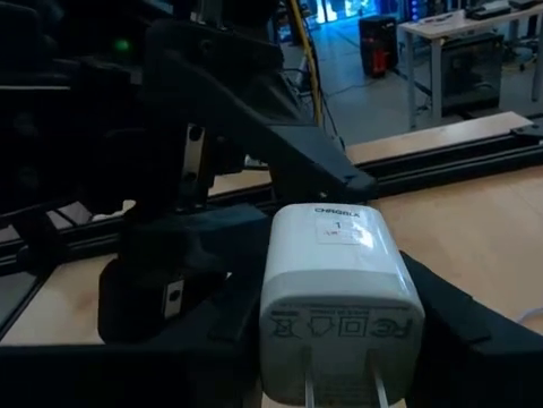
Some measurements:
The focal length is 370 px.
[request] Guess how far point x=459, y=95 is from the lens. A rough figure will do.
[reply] 2.67 m
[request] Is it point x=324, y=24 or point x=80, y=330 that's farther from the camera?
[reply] point x=324, y=24
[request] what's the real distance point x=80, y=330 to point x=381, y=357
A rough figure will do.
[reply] 0.42 m
